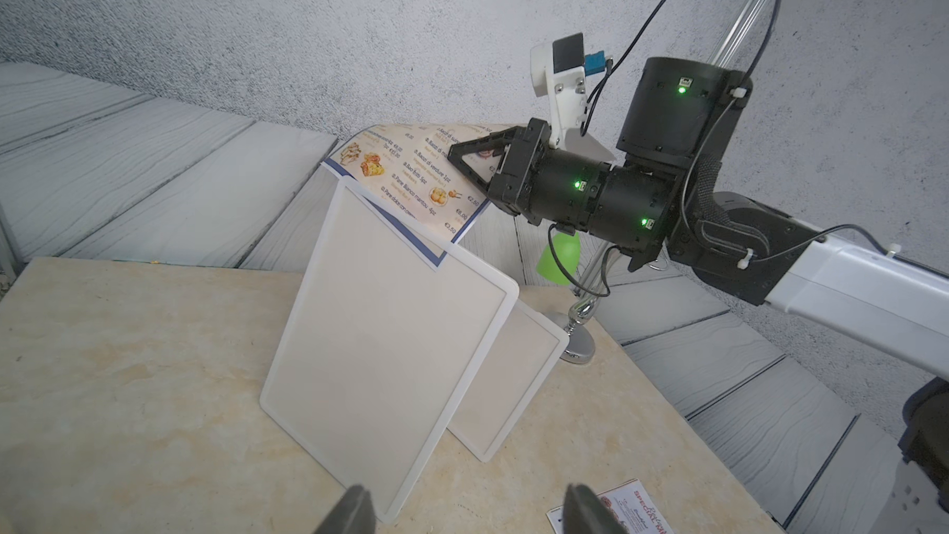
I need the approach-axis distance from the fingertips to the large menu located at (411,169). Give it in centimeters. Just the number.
29
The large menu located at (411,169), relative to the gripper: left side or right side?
left
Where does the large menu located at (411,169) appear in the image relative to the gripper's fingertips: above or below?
above
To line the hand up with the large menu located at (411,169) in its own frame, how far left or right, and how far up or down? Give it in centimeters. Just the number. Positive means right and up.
-5, 4
